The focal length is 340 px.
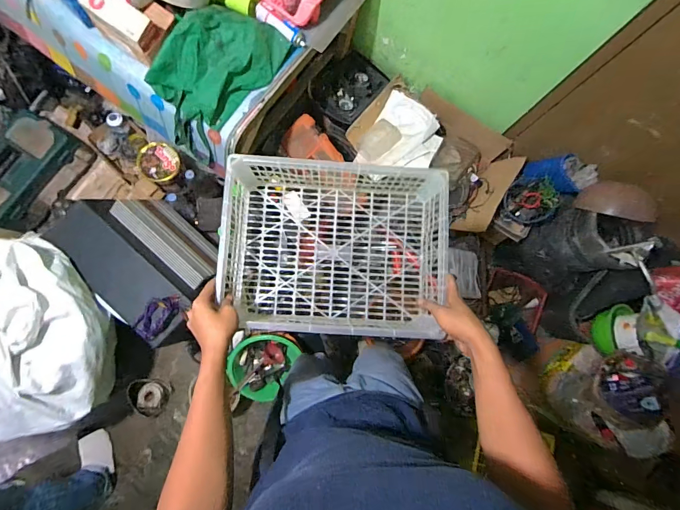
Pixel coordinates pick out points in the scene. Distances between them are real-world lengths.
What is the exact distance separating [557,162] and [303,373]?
3.745ft

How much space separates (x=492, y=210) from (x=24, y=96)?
6.295 ft

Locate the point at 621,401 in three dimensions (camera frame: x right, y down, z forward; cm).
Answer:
(89.4, 46.6, 109.4)

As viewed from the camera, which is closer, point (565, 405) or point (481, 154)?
point (565, 405)

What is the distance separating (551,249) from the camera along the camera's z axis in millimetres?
1376

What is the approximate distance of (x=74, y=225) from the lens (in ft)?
3.705

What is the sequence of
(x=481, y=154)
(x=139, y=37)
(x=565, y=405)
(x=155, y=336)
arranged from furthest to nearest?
(x=481, y=154), (x=565, y=405), (x=155, y=336), (x=139, y=37)

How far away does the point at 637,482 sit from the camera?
113.4 cm

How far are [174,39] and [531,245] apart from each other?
56.53 inches

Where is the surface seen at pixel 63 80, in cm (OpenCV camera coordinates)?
(-117.1, -73.8, 146.3)

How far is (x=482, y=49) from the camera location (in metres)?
1.120

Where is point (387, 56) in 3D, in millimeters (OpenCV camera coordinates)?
(187, -788, 1372)

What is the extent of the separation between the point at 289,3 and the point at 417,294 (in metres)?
0.900

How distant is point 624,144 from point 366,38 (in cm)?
98.4

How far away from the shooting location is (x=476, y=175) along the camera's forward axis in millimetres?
1519

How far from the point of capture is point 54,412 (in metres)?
0.973

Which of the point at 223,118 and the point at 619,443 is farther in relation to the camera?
the point at 619,443

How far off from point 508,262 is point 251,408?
1223 mm

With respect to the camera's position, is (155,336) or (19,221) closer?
(155,336)

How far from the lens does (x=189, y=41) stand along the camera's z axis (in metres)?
0.914

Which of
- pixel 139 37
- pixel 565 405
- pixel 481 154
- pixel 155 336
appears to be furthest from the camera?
pixel 481 154

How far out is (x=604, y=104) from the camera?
108.8 centimetres

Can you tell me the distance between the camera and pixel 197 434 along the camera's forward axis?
466 mm
